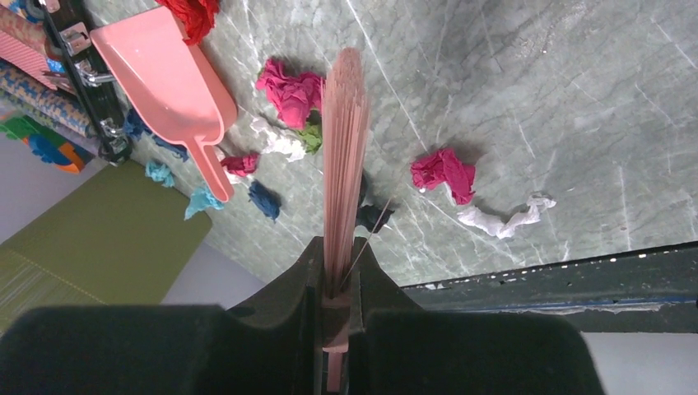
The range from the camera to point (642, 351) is 37 centimetres.
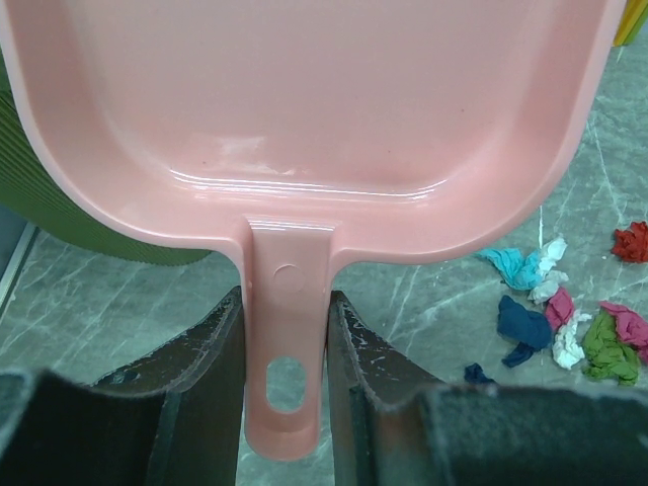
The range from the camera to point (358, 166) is 13 centimetres.
